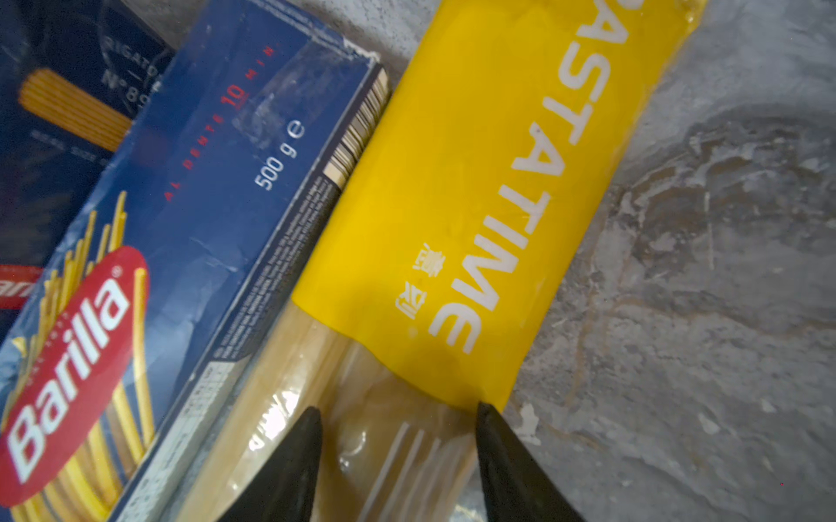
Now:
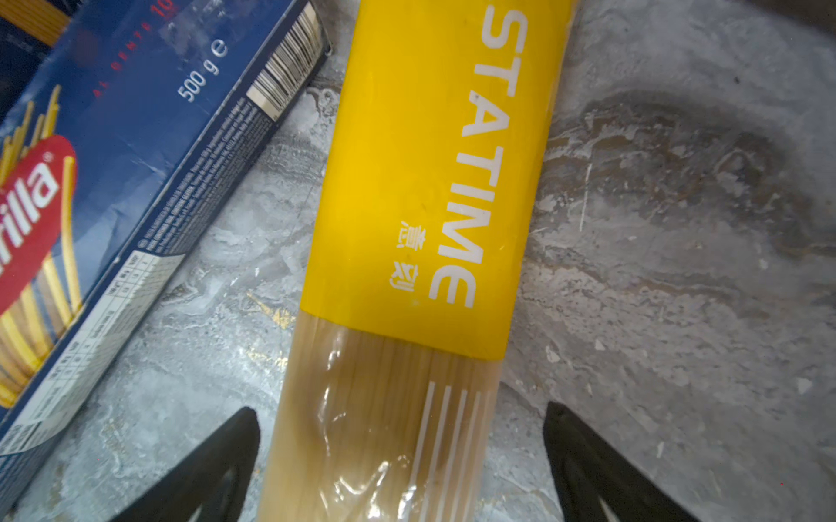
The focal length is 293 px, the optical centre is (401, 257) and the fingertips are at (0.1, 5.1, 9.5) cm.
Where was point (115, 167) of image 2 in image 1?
[190, 273]
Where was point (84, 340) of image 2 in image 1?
[155, 474]
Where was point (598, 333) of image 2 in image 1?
[763, 391]
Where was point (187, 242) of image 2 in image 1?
[256, 341]
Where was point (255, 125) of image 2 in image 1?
[329, 201]
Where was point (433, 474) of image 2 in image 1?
out of view
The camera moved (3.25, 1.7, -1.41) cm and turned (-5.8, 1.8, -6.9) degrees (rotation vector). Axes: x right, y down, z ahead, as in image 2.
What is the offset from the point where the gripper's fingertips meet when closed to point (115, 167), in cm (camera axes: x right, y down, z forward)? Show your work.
Same point in image 1: (190, 273)
Lens distortion: small
With the camera's turn undone = (190, 273) rotated by (5.8, -1.8, 6.9) degrees = (176, 217)
Shift in x = 176 - 115 = 61 px
Pixels from centre = 176 - 401 = -225 px
Depth = (focal length * move right - pixels from centre * move ahead) / shift = (293 * 3.25 - (-225) * (-1.41)) / 61 = (952.25 - 317.25) / 61 = 635 / 61 = 10.4 cm
Right of the camera ~ -10.2 cm
Down from the camera ~ -3.0 cm
From the fingertips = (right, down, depth) - fingertips = (-10.2, -3.0, 10.4) - (0.1, 5.1, 9.5) = (-10.3, -8.1, 0.9) cm
Would the fingertips close on that exact spot? no
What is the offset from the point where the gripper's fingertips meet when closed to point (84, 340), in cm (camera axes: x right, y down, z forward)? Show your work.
Same point in image 1: (155, 474)
Lens distortion: small, but non-square pixels can throw off triangulation
Depth ~ 11.5 cm
Right of the camera ~ -12.5 cm
Down from the camera ~ 3.1 cm
From the fingertips = (right, down, depth) - fingertips = (-12.5, 3.1, 11.5) - (0.1, 5.1, 9.5) = (-12.6, -2.0, 2.0) cm
Would the fingertips close on that exact spot? no
